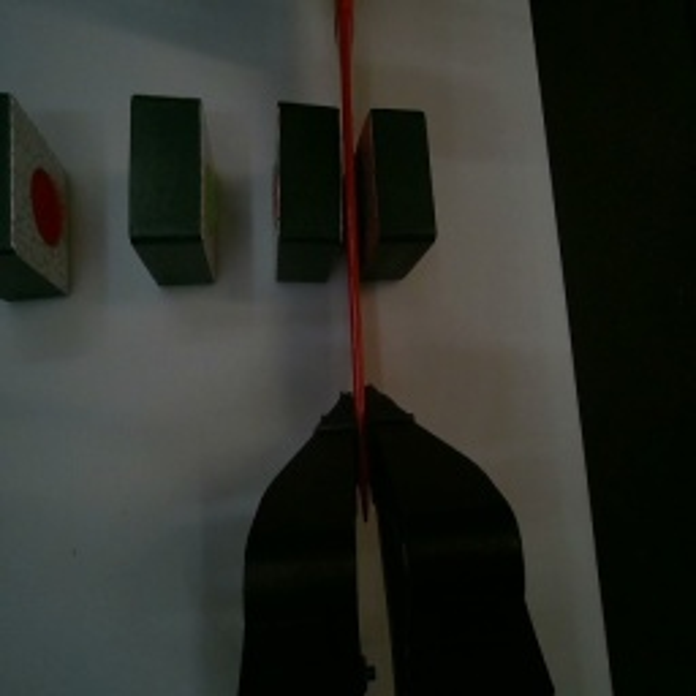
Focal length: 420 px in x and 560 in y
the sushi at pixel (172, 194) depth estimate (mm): 117
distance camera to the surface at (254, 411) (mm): 148
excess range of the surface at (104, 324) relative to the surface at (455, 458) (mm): 50
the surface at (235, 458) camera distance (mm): 146
